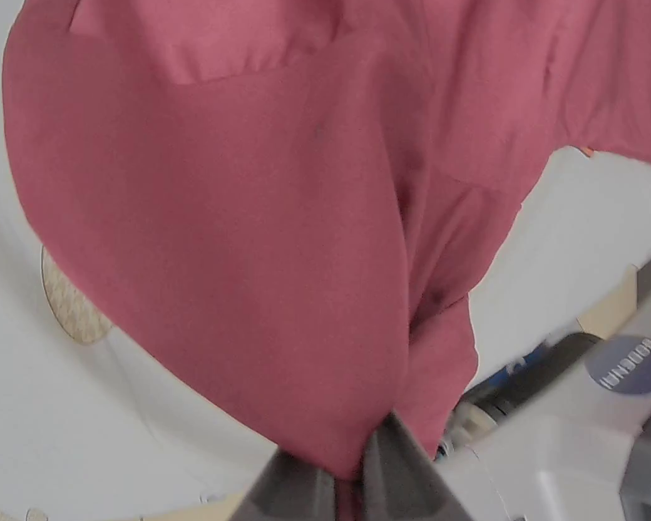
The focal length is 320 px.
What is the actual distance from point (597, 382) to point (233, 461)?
286 mm

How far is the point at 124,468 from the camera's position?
0.170 m

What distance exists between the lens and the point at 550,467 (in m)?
0.189

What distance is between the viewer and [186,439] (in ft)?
0.562

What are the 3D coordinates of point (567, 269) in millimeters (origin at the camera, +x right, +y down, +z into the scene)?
(198, 12, 227)

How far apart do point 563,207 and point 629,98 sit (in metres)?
0.116

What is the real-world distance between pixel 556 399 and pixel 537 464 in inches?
2.24

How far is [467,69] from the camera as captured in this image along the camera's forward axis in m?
0.147

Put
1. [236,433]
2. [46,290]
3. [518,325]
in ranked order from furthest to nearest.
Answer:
[518,325]
[236,433]
[46,290]

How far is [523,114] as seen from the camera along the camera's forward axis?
6.29 inches

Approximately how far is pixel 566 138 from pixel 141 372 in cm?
30.2

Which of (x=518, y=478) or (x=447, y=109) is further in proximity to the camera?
(x=518, y=478)

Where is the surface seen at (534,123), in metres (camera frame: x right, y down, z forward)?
(0.127, -0.082, 0.163)

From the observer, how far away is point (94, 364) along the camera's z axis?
150 millimetres

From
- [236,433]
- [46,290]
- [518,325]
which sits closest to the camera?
[46,290]

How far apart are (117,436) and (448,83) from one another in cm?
27.2

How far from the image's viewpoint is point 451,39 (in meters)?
0.143

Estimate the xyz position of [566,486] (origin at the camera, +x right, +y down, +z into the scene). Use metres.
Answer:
(0.172, 0.172, 0.175)

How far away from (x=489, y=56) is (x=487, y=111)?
0.032m

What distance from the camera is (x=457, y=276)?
174 mm

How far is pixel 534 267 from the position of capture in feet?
0.703

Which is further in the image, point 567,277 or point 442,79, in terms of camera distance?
point 567,277

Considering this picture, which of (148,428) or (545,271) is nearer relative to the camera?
(148,428)
